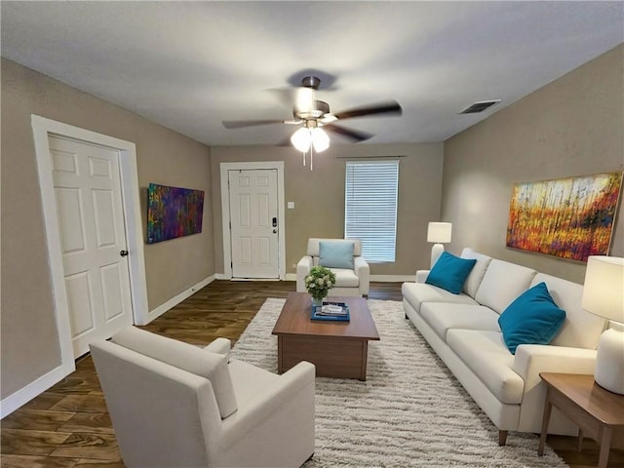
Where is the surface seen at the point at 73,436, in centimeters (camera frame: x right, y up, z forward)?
(-150, -127, 173)

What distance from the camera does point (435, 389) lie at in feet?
7.06

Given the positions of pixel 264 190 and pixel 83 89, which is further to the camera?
pixel 264 190

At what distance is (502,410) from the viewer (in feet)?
5.25

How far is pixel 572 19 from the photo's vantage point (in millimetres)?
1548

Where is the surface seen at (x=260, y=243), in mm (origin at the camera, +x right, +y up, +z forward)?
(-951, -172, 5129)

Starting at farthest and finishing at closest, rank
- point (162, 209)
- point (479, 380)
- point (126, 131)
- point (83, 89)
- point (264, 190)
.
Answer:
point (264, 190)
point (162, 209)
point (126, 131)
point (83, 89)
point (479, 380)

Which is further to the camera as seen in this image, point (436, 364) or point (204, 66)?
point (436, 364)

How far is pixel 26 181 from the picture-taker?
2.02m

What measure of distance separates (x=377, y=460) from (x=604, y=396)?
1183 millimetres

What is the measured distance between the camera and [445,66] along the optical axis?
6.81ft

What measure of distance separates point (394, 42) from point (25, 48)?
2.38m

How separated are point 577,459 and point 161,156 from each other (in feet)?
15.2

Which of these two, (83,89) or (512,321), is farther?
(83,89)

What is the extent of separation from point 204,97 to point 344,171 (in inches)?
108

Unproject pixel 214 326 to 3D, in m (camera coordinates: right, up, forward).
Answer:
(-1.14, -1.08, 3.25)

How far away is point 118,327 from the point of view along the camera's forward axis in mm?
3102

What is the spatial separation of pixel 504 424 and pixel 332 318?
1.29 m

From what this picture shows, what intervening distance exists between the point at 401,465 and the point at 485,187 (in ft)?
10.2

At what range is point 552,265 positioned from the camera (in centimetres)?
237

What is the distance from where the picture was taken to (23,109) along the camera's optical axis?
200 cm

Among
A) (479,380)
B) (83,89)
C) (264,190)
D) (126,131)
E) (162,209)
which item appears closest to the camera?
(479,380)

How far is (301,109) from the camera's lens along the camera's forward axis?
216 centimetres
